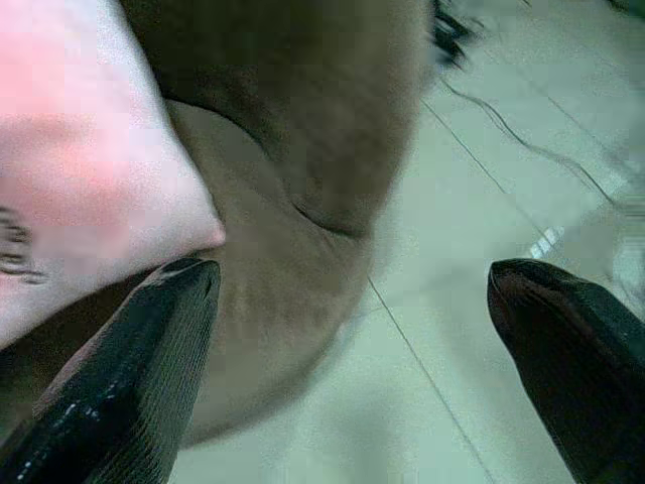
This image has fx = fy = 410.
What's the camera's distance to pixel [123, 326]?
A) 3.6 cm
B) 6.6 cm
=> B)
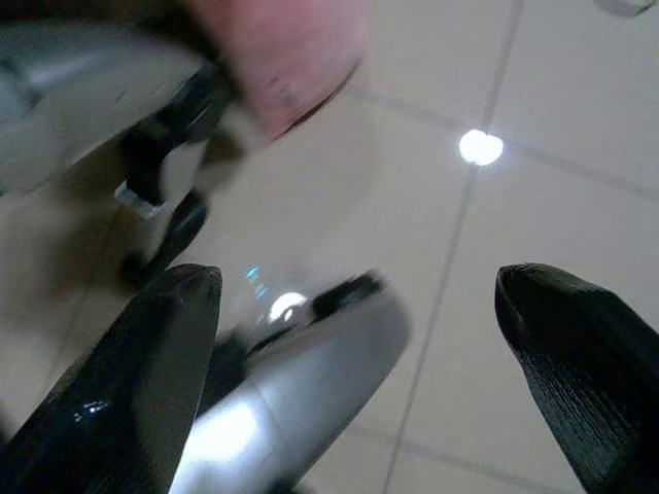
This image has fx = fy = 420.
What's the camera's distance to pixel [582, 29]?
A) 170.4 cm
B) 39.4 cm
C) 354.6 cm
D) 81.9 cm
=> D)
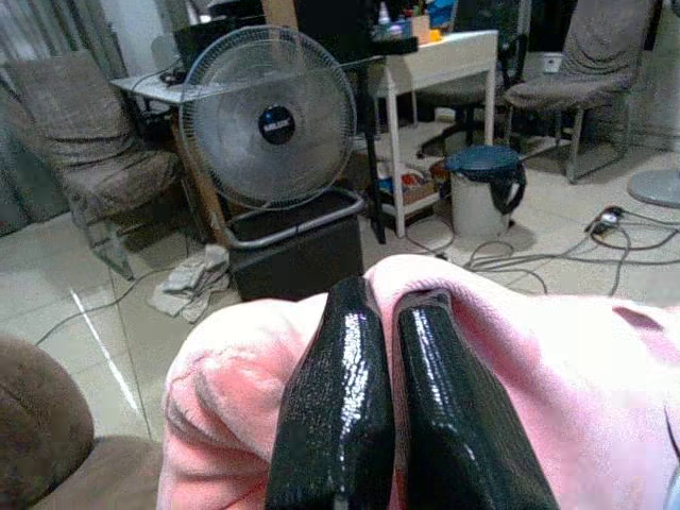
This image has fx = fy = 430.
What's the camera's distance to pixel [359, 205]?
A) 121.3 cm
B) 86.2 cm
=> A)
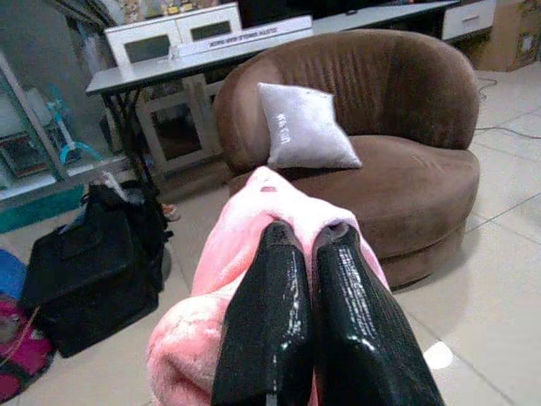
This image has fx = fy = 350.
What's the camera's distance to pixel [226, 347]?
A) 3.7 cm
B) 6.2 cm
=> B)
